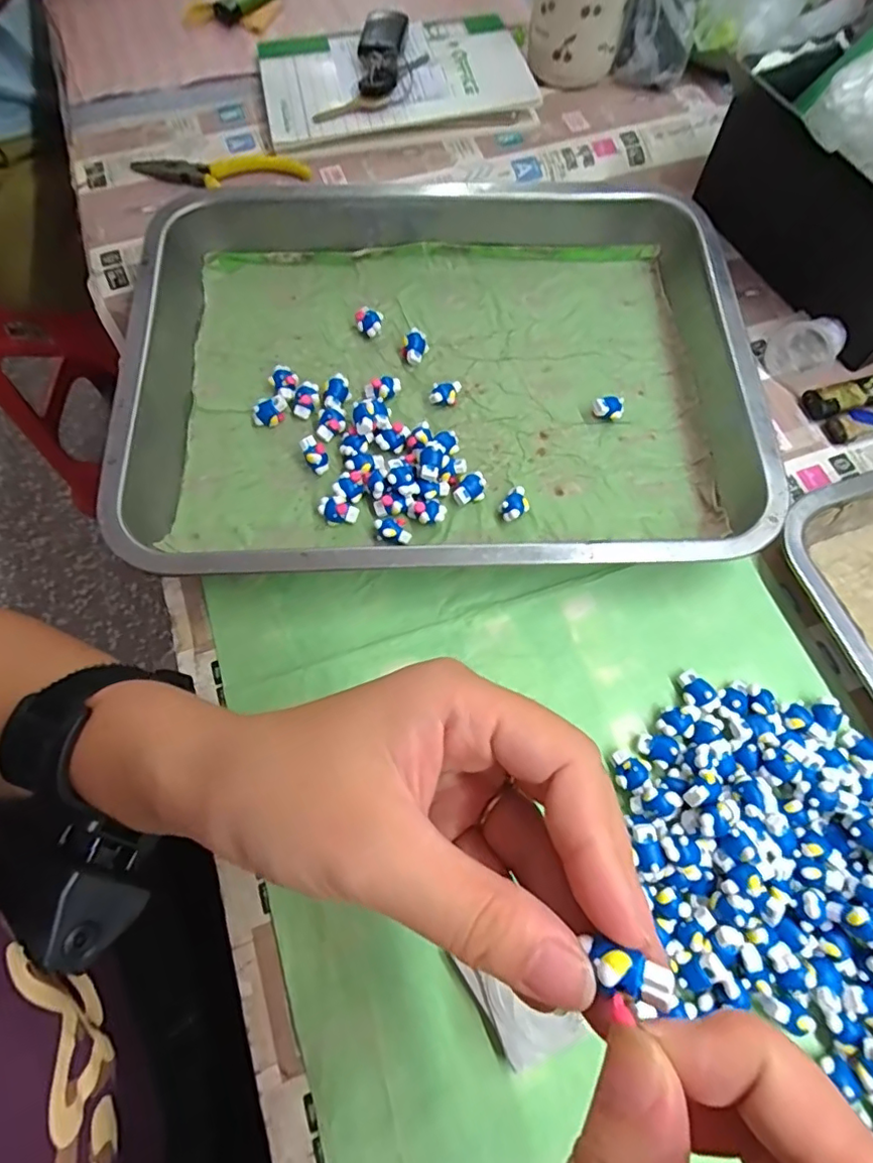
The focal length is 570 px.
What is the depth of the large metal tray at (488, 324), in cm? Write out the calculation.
Opposite edges: (102, 462), (779, 445)
Actual size ≈ 40.5 cm
Size in the image = √((779 − 102)² + (462 − 445)²) = 677 px
Distance = focal length × actual size ÷ size in the image = 570 × 40.5 ÷ 677 = 34.1 cm
